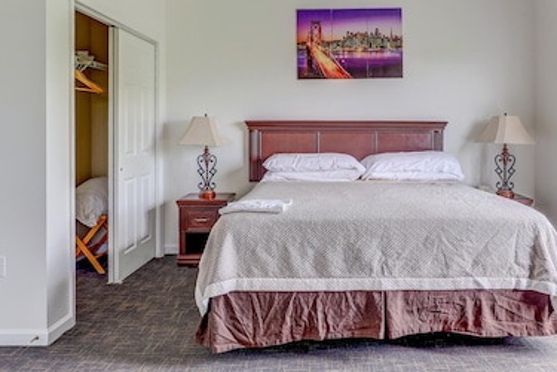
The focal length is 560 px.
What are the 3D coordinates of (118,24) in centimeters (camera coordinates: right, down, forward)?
(-118, -119, 405)

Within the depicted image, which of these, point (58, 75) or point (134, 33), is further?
point (134, 33)

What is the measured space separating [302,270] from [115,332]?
1.20m

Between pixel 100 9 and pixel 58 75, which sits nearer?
pixel 58 75

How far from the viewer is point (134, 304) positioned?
3.75 meters

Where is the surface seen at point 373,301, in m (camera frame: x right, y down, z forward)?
(0.48, 0.59, 2.91)

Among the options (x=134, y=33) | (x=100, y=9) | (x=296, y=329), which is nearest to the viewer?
(x=296, y=329)

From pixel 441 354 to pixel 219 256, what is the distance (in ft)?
4.09

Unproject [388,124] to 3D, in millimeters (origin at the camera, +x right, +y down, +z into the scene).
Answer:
(1000, -568, 5260)

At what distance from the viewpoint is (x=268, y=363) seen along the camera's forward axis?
2.80 meters

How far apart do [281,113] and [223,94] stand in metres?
0.58

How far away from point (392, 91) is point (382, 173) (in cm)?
93

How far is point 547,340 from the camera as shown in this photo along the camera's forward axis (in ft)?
10.5

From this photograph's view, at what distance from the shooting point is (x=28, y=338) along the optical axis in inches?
116

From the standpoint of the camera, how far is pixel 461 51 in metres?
5.33

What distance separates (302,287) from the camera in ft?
9.38

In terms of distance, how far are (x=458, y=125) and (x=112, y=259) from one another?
3335mm

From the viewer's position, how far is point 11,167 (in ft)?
9.59

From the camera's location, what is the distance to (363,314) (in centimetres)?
292

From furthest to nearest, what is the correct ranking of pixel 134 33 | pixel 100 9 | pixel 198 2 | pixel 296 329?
1. pixel 198 2
2. pixel 134 33
3. pixel 100 9
4. pixel 296 329

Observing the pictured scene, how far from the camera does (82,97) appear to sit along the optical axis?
5352mm

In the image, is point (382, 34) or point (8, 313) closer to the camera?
point (8, 313)

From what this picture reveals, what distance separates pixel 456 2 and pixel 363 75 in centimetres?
108
